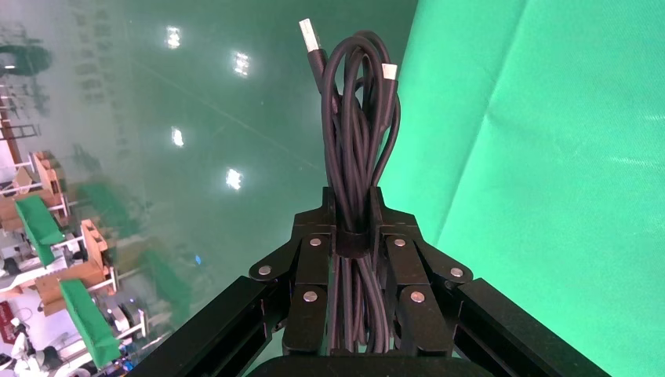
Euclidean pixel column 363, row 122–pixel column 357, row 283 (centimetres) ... 7.4
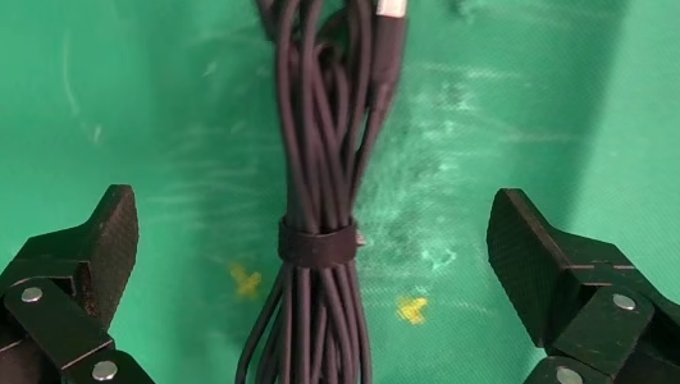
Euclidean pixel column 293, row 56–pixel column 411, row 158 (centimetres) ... 7.5
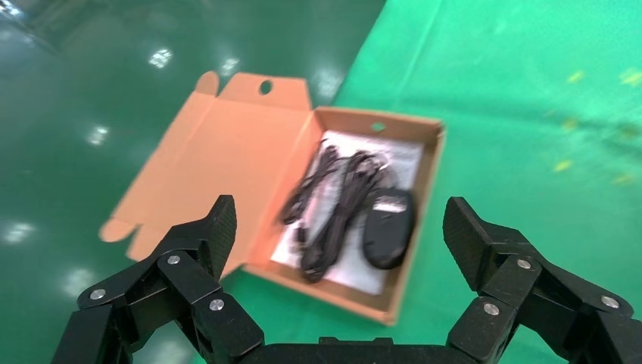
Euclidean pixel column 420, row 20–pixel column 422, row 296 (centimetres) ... 48.4
